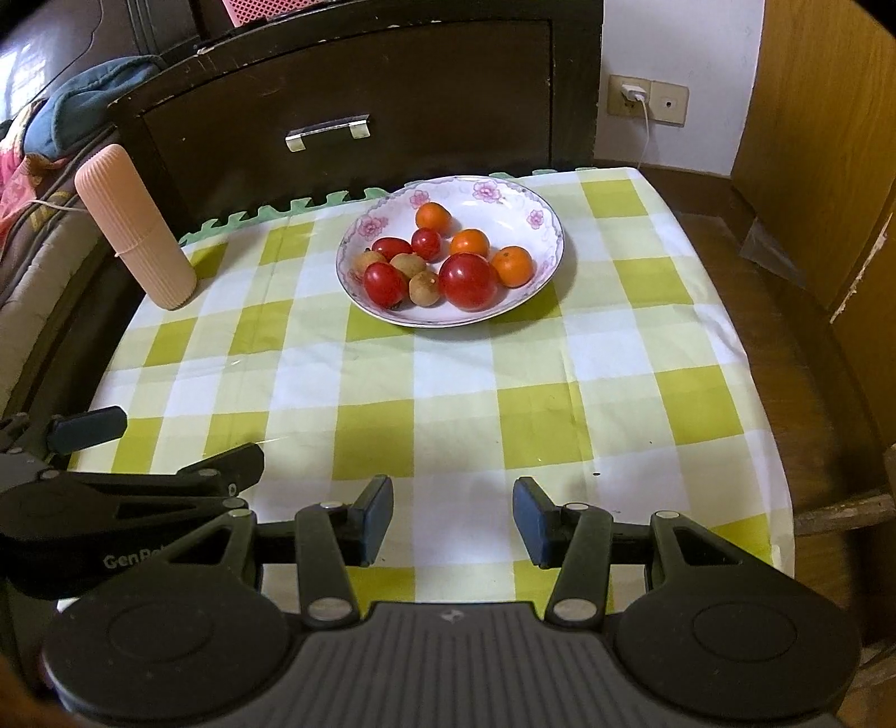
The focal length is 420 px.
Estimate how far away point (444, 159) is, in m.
0.401
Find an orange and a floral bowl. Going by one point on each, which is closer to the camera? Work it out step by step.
Orange: at (514, 266), depth: about 29.9 cm
Floral bowl: at (502, 208), depth: about 35.7 cm
Depths: 29.9 < 35.7
Answer: orange
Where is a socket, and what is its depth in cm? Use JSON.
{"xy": [667, 102], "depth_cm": 60.5}
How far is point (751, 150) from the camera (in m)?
0.598
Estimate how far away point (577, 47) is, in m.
0.279
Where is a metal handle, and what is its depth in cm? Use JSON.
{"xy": [356, 125], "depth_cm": 34.8}
